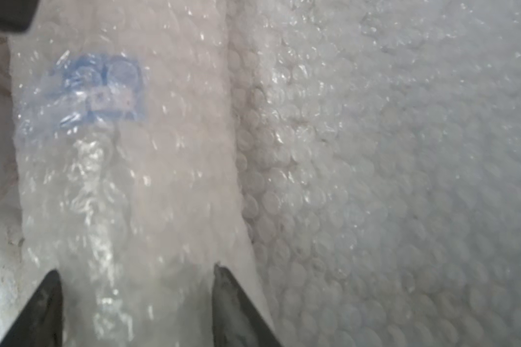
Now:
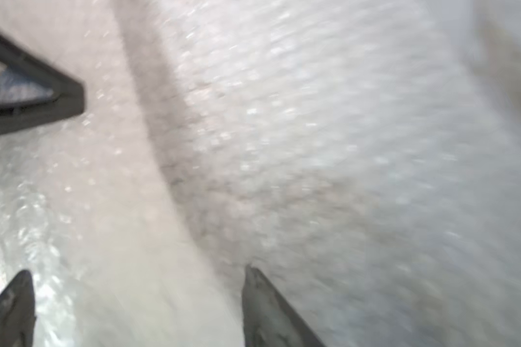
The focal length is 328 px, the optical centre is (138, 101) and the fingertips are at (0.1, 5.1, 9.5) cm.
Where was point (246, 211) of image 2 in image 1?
[334, 298]
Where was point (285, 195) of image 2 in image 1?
[382, 287]
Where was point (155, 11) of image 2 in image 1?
[252, 10]
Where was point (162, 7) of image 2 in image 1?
[261, 7]
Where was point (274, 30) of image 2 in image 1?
[399, 74]
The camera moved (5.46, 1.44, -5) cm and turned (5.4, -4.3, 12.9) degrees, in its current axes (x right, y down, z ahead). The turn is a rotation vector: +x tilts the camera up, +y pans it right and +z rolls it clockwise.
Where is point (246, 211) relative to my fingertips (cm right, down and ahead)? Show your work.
Match in image 1: (334, 298)
Lens distortion: small
Corrected for the turn = (334, 298) rotated by (-5.4, 4.3, -12.9) degrees = (431, 296)
Shift in x = 431 - 246 = 185 px
Pixels from centre = 431 - 138 = 293 px
Depth = (focal length * move right - pixels from centre * move ahead) / shift = (328 * 5.46 - 293 * (-5)) / 185 = (1790.88 - (-1465)) / 185 = 3255.88 / 185 = 17.6 cm
Right of the camera ~ 5.8 cm
Down from the camera ~ 5.5 cm
From the fingertips = (right, down, depth) - fingertips = (5.8, 5.5, 17.6) - (0.1, 5.1, 9.5) = (5.7, 0.4, 8.1) cm
Between the fingers? no
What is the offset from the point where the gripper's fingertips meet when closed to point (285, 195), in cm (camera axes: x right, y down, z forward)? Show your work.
Match in image 1: (382, 287)
Lens distortion: small
Corrected for the turn = (382, 287) rotated by (-5.4, 4.3, -12.9) degrees = (482, 273)
Shift in x = 482 - 285 = 197 px
Pixels from centre = 482 - 138 = 344 px
Depth = (focal length * move right - pixels from centre * move ahead) / shift = (328 * 5.46 - 344 * (-5)) / 197 = (1790.88 - (-1720)) / 197 = 3510.88 / 197 = 17.8 cm
Right of the camera ~ 7.9 cm
Down from the camera ~ 4.8 cm
From the fingertips = (right, down, depth) - fingertips = (7.9, 4.8, 17.8) - (0.1, 5.1, 9.5) = (7.8, -0.3, 8.3) cm
Between the fingers? no
